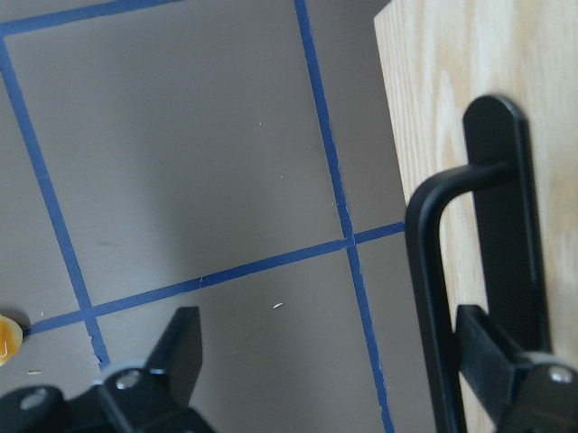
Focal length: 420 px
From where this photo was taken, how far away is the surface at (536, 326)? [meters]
About 0.158 m.
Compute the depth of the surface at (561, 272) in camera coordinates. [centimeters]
14.8 cm from the camera.
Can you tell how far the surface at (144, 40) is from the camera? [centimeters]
Roughly 34.4 cm.
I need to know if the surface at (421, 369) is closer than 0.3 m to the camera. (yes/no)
No
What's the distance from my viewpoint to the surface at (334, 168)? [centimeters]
The depth is 38.2 cm.
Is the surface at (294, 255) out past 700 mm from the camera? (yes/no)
No
